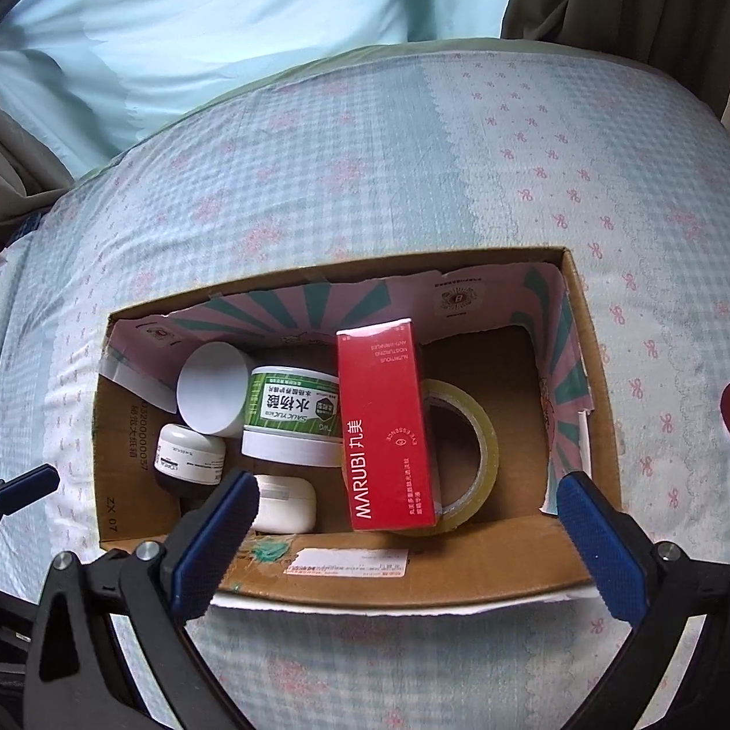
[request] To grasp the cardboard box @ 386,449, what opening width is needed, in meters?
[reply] ~0.040 m.
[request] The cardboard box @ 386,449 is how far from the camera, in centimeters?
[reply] ~16.7 cm.
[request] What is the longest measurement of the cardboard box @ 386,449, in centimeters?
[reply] ~10.3 cm.
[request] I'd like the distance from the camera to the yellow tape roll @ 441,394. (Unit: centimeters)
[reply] ~21.1 cm.
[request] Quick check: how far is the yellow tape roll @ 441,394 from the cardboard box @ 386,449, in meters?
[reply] ~0.058 m.
